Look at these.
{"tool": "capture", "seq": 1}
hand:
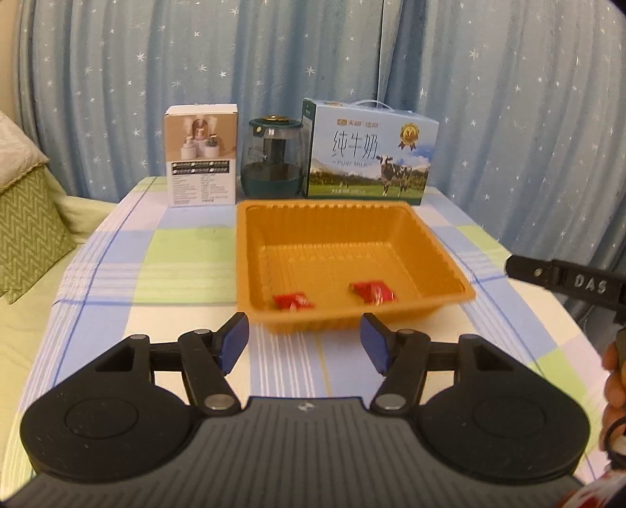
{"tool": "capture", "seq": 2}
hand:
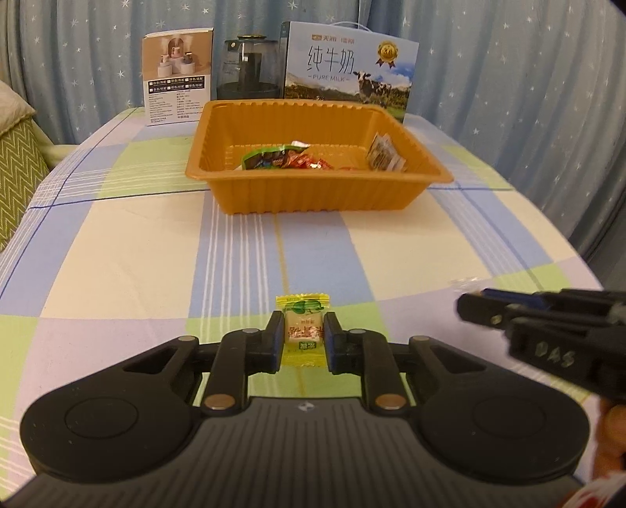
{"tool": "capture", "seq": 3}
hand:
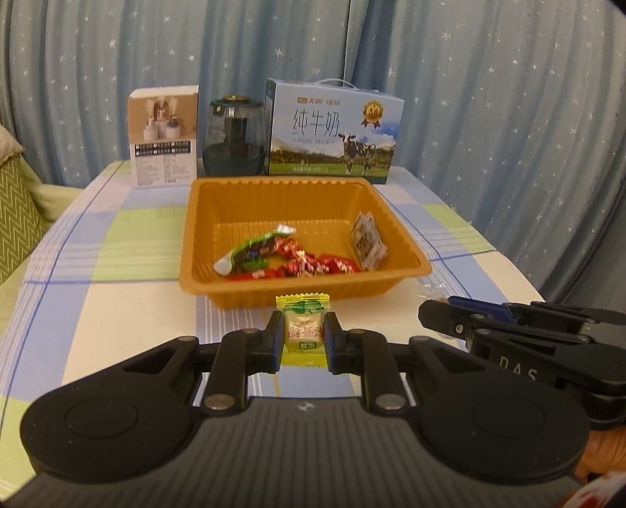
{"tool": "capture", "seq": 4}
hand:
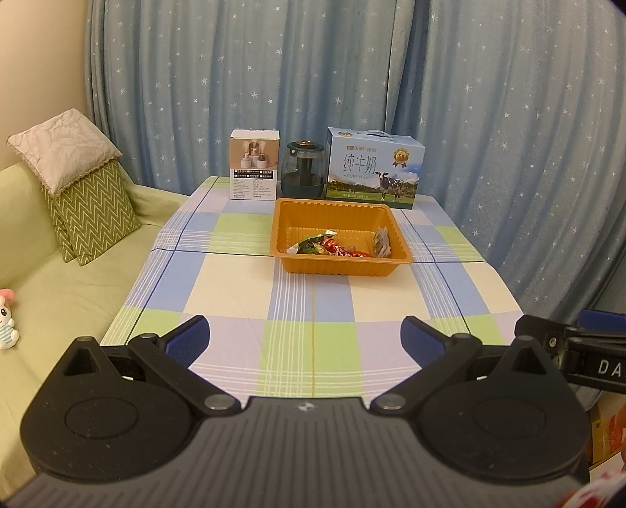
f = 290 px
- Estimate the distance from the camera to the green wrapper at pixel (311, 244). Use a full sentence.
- Looking through the camera, the green wrapper at pixel (311, 244) is about 0.613 m away.
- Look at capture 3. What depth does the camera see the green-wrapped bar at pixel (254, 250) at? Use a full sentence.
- From the lens, the green-wrapped bar at pixel (254, 250) is about 0.355 m away.
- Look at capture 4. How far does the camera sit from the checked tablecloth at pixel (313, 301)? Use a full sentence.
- Relative to the camera, the checked tablecloth at pixel (313, 301) sits at a depth of 0.518 m.
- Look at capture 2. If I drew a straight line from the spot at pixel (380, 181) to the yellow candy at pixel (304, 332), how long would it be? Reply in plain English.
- Straight-line distance, the spot at pixel (380, 181) to the yellow candy at pixel (304, 332): 0.186 m.
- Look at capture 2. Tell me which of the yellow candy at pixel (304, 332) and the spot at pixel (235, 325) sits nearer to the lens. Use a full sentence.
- Comparing the yellow candy at pixel (304, 332) and the spot at pixel (235, 325), the smaller distance from the camera belongs to the yellow candy at pixel (304, 332).
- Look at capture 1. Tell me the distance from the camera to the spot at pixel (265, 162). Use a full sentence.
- The spot at pixel (265, 162) appears at a camera distance of 0.521 m.
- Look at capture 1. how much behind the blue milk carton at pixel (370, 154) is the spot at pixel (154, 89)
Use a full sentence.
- Compared with the blue milk carton at pixel (370, 154), the spot at pixel (154, 89) is farther from the lens by 0.190 m.
